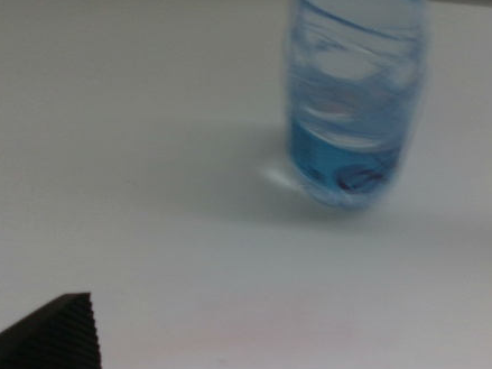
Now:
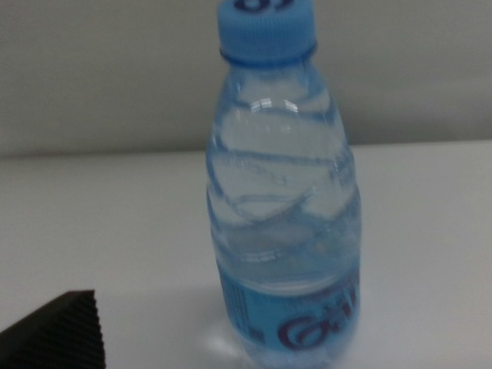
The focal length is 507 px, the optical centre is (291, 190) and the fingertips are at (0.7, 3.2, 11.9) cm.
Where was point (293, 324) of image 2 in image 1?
[349, 171]
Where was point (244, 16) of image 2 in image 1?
out of view
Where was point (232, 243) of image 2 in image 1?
[309, 99]
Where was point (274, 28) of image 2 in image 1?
out of view
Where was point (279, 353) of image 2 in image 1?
[332, 191]
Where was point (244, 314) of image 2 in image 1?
[308, 157]
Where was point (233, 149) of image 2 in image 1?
[326, 11]
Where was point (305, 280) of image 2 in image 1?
[367, 140]
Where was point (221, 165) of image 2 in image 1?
[311, 24]
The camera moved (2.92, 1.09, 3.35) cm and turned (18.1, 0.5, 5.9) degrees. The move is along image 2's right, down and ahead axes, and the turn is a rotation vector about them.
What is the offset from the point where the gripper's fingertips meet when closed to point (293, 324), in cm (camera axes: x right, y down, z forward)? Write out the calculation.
Same point in image 1: (349, 171)
Lens distortion: small
With the camera's turn undone = (349, 171) rotated by (-18.1, -0.5, -5.9) degrees = (353, 329)
Parallax in x = 353 - 293 = 60 px
Pixels from centre = 353 - 291 = 62 px
Depth = (focal length × move right - pixels from centre × move ahead) / parallax = (507 × 2.92 - 62 × 3.35) / 60 = (1480.44 - 207.7) / 60 = 1272.74 / 60 = 21.2 cm
Right of the camera = (x - centre x) × depth / focal length = (293 - 291) × 21.2 / 507 = 0.1 cm
Down from the camera = (y - centre y) × depth / focal length = (324 - 190) × 21.2 / 507 = 5.6 cm
Offset = (right, down, depth) - fingertips = (0.1, 5.6, 21.2) - (0.7, 3.2, 11.9) = (-0.6, 2.4, 9.3) cm
Would closing now pinch that exact spot? no
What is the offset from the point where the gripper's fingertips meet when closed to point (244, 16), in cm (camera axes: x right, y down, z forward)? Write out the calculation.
Same point in image 1: out of view, so can't triangulate
Estimated depth ≈ 15.0 cm
Right of the camera = (x - centre x) × depth / focal length = (244 - 291) × 15.0 / 507 = -1.4 cm
Down from the camera = (y - centre y) × depth / focal length = (16 - 190) × 15.0 / 507 = -5.1 cm
Offset = (right, down, depth) - fingertips = (-1.4, -5.1, 15.0) - (0.7, 3.2, 11.9) = (-2.1, -8.3, 3.1) cm
Would closing now pinch that exact spot? no
